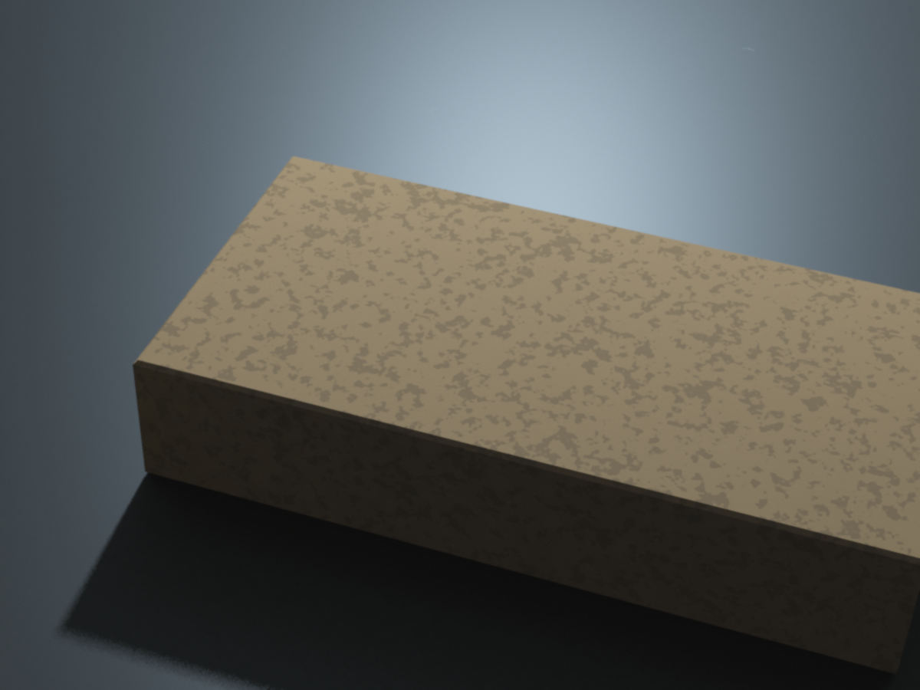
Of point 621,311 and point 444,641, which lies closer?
point 444,641

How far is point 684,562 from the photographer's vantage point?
1.052 ft

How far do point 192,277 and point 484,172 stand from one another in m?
0.08

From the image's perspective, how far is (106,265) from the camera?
40.8 centimetres

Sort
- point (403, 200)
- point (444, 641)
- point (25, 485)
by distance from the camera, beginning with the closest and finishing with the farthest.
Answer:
point (444, 641) < point (25, 485) < point (403, 200)

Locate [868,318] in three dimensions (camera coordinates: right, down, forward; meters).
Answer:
(0.080, -0.005, 0.353)

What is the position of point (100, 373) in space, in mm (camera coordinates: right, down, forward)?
(-75, 6, 379)

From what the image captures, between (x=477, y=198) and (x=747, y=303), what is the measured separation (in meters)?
0.06

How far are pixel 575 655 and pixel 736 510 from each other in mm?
40

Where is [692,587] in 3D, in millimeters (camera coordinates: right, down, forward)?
(42, 43, 324)

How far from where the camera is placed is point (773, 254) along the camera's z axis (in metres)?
0.42

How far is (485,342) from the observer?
0.34m

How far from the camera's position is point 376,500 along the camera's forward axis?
338 mm

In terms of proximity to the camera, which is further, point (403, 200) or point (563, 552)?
point (403, 200)

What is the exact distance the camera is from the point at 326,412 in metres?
0.33

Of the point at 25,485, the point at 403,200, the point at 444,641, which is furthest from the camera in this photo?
the point at 403,200

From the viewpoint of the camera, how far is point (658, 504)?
314 millimetres

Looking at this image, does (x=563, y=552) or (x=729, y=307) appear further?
(x=729, y=307)

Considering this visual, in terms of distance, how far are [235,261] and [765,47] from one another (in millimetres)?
192

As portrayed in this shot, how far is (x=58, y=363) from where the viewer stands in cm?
38.1

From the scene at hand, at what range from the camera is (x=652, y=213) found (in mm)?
429

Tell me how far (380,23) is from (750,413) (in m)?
0.21

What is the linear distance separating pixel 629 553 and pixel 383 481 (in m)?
0.05
